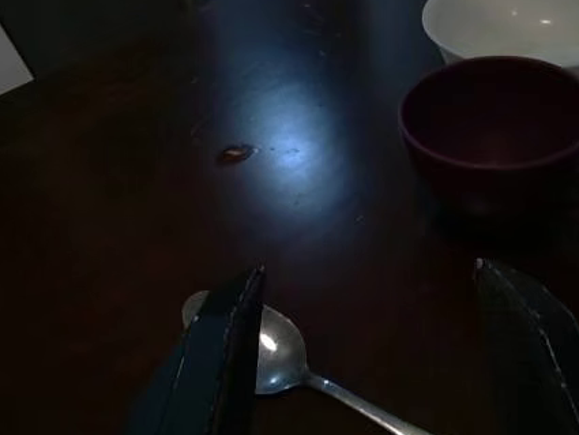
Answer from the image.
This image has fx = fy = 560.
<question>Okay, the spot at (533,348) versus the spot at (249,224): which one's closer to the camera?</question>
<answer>the spot at (533,348)</answer>
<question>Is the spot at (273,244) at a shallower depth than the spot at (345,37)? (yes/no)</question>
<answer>yes</answer>
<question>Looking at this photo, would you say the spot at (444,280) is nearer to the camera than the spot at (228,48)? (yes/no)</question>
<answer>yes</answer>
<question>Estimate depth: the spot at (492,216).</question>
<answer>10.6 inches</answer>
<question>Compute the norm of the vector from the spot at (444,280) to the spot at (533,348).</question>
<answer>8.3 inches</answer>
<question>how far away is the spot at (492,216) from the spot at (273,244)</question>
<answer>4.9 inches</answer>
